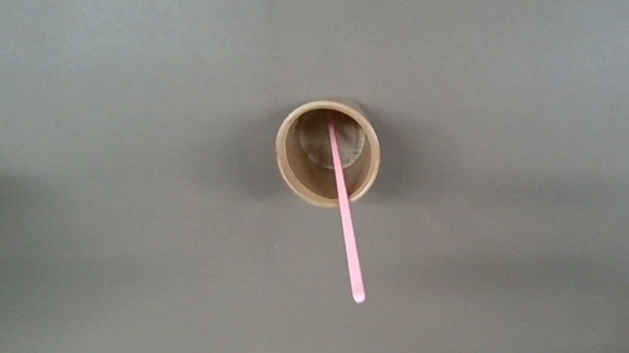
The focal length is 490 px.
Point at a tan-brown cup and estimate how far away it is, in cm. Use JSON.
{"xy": [313, 183], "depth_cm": 42.5}
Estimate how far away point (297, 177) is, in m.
0.395
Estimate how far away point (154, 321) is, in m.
0.551
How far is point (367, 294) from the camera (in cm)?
54.1
